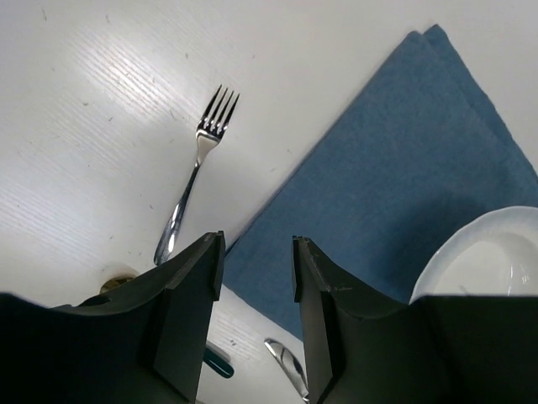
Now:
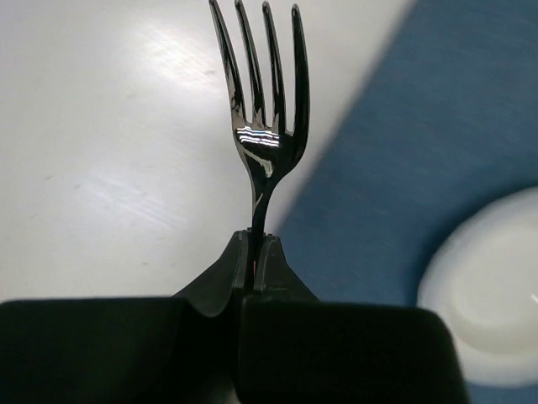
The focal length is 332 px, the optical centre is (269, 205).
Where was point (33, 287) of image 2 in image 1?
[21, 216]
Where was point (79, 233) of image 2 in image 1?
[91, 167]
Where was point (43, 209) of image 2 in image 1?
[62, 136]
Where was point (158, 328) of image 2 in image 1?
on the gripper
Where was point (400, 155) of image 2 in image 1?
[364, 150]
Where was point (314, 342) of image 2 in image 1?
on the gripper
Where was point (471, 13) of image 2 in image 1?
[414, 66]
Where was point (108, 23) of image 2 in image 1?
out of view
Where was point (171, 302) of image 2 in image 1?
on the gripper
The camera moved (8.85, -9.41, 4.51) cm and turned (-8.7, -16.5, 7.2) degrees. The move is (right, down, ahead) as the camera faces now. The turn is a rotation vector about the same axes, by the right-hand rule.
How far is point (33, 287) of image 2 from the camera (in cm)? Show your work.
In image 1: (21, 216)
Lens distortion: small
Without the rotation = (21, 216) rotated by (8.7, 16.5, -7.2) degrees = (146, 188)
Disparity in x = 146 - 33 = 113 px
Pixels from centre = 146 - 269 = -123 px
Depth = (focal length * move right - pixels from centre * move ahead) / disparity = (332 * 8.85 - (-123) * 4.51) / 113 = (2938.2 - (-554.73)) / 113 = 3492.93 / 113 = 30.9 cm
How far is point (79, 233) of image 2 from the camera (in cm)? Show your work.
In image 1: (91, 167)
Lens distortion: small
Without the rotation = (91, 167) rotated by (8.7, 16.5, -7.2) degrees = (192, 137)
Disparity in x = 192 - 79 = 113 px
Pixels from centre = 192 - 269 = -77 px
Depth = (focal length * move right - pixels from centre * move ahead) / disparity = (332 * 8.85 - (-77) * 4.51) / 113 = (2938.2 - (-347.27)) / 113 = 3285.47 / 113 = 29.1 cm
